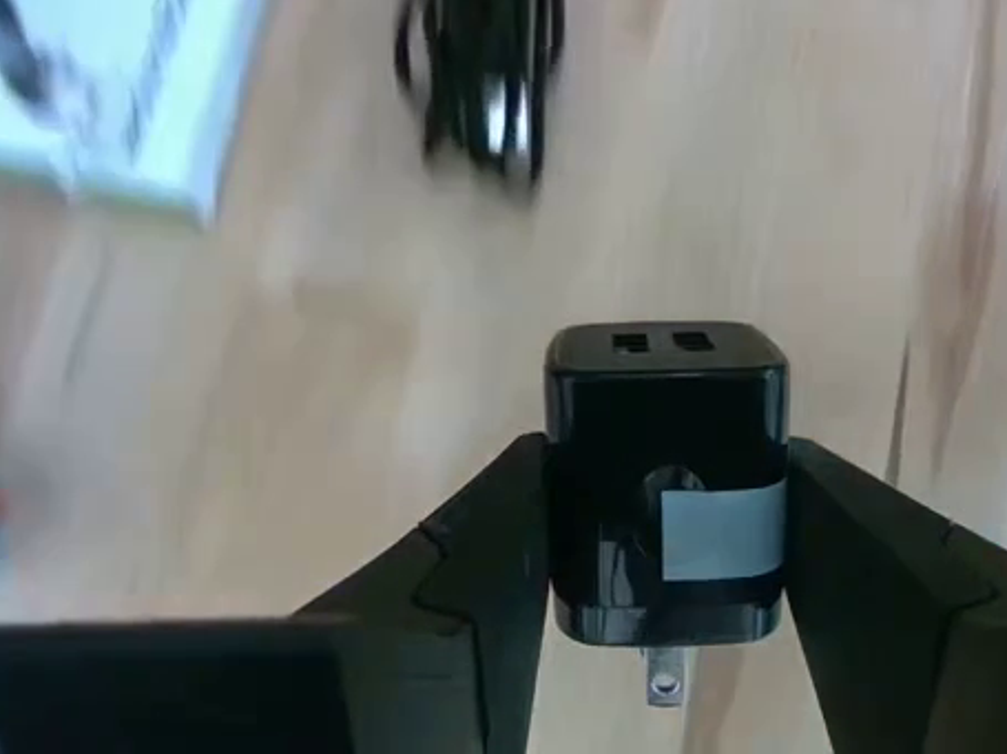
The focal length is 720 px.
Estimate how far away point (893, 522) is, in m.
0.076
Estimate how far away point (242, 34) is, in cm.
17.6
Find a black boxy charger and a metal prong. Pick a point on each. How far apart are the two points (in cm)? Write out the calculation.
Black boxy charger: at (667, 390), depth ≈ 9.0 cm
Metal prong: at (662, 657), depth ≈ 10.2 cm
Offset in the image plane ≈ 3.9 cm
Depth offset = 10.2 − 9.0 = 1.2 cm
Distance = √(offset in the image plane² + depth offset²) = √(3.9² + 1.2²) = 4.1 cm
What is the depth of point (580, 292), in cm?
18.9
